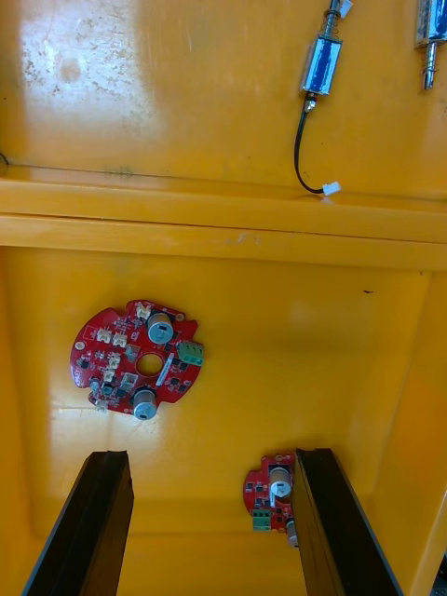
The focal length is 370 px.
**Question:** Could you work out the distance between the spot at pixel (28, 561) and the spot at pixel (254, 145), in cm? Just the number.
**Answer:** 37.5

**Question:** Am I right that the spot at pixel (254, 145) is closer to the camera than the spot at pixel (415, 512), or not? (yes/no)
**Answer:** yes

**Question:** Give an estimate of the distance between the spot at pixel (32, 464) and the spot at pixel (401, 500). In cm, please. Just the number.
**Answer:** 30.2

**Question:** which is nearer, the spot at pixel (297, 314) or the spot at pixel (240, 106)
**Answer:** spot at pixel (240, 106)

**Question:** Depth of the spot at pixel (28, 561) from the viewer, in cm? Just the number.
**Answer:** 30.4

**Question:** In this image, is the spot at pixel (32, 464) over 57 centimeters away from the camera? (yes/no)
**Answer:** no

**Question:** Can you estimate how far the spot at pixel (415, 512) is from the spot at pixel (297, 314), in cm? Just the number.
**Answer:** 17.9

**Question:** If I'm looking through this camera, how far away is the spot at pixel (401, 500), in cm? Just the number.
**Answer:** 29.2

